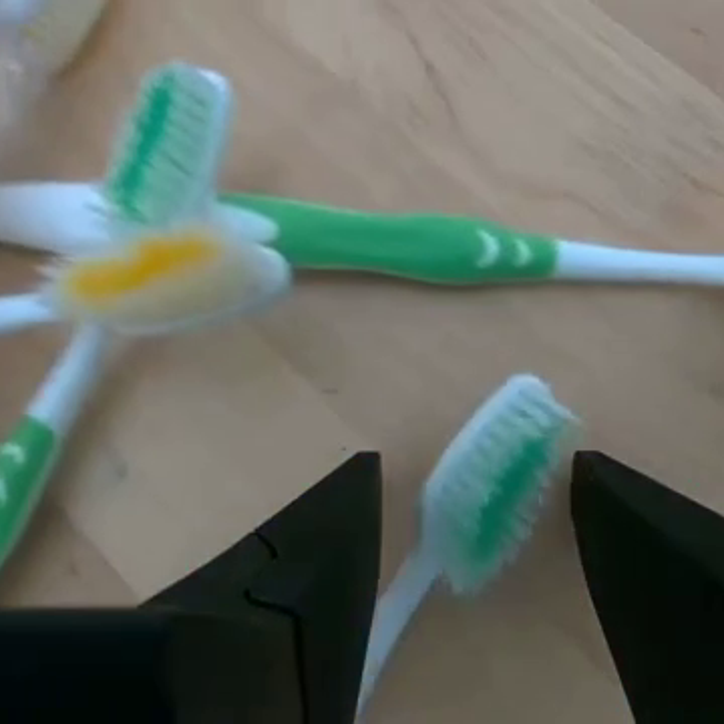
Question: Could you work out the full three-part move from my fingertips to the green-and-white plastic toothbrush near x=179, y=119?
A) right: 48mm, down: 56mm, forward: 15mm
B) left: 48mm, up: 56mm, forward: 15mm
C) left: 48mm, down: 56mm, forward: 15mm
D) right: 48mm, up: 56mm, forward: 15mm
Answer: B) left: 48mm, up: 56mm, forward: 15mm

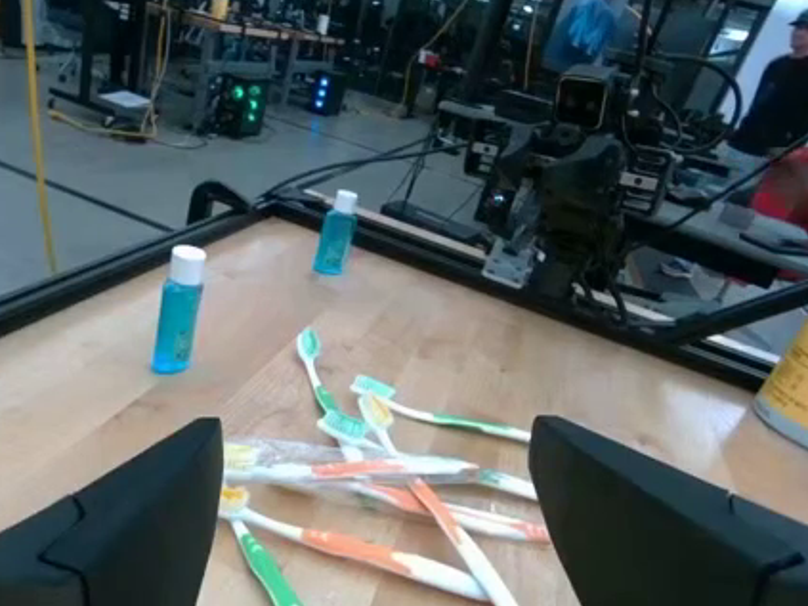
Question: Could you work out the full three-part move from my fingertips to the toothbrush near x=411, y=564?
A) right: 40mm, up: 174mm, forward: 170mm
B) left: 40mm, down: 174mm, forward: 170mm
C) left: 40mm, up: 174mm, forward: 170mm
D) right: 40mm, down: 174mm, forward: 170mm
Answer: D) right: 40mm, down: 174mm, forward: 170mm

